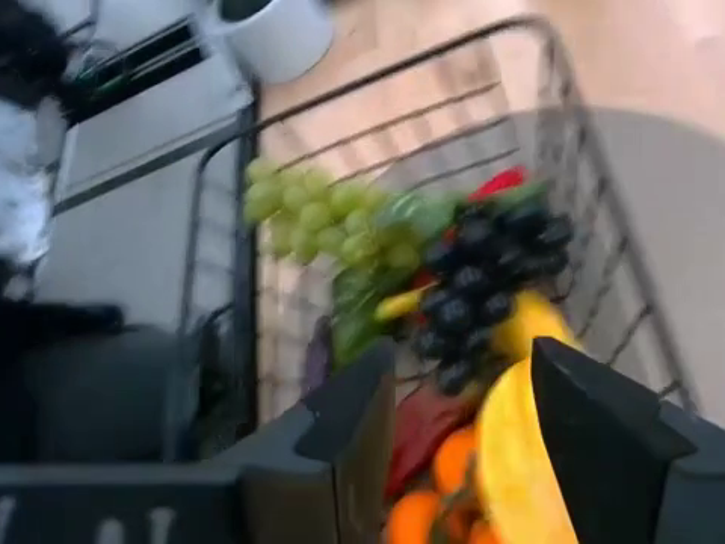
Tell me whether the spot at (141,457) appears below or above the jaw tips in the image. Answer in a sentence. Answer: The spot at (141,457) appears below the jaw tips in the image.
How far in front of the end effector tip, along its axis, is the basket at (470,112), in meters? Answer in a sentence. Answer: Moving straight along its axis, the tool tip reaches the level of the basket at (470,112) after 0.333 m.
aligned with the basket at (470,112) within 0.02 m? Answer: No.
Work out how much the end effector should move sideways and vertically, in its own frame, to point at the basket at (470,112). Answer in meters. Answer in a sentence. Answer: To line the gripper up with the basket at (470,112) in its own frame, it should move 0.025 m right and 0.035 m up.
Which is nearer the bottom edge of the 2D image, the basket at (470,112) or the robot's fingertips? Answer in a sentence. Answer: The robot's fingertips are closer to the bottom edge than the basket at (470,112).
